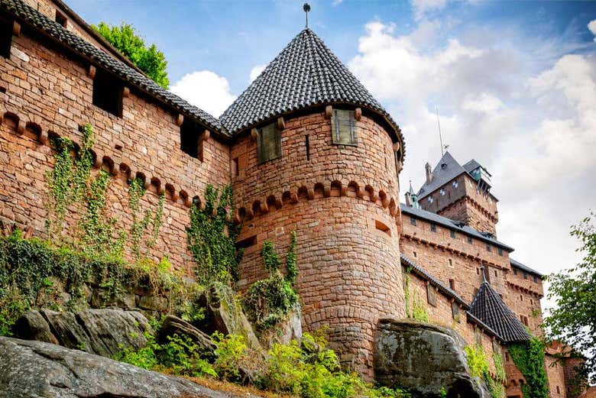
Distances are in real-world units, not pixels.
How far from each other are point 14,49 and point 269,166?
7656mm

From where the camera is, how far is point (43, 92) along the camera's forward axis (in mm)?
16250

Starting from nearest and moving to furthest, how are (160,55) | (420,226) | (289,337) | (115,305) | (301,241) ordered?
(115,305) → (289,337) → (301,241) → (160,55) → (420,226)

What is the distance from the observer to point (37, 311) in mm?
11117

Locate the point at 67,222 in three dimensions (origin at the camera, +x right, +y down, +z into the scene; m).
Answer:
(-5.32, 0.55, 15.73)

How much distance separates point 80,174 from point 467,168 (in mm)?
52252

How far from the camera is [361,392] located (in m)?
15.9

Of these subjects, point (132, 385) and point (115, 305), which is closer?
point (132, 385)

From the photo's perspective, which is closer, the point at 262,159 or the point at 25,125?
the point at 25,125

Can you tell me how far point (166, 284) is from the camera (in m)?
14.3

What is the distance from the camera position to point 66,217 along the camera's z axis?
15.7 metres

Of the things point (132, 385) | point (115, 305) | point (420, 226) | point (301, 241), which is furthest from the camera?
point (420, 226)

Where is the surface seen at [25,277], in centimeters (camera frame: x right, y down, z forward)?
(-490, 142, 1226)

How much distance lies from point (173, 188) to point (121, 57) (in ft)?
29.7

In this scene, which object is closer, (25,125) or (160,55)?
(25,125)

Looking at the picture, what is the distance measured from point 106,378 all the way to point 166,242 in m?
9.33

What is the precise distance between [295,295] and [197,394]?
24.6 feet

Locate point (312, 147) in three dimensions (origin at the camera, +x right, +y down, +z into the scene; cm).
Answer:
(43, -151, 1986)

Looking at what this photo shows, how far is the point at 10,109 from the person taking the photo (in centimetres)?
1522

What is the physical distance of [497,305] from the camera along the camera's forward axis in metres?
38.7

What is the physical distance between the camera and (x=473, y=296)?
45.8 meters

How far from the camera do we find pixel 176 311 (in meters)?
14.0

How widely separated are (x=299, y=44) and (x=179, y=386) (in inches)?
668
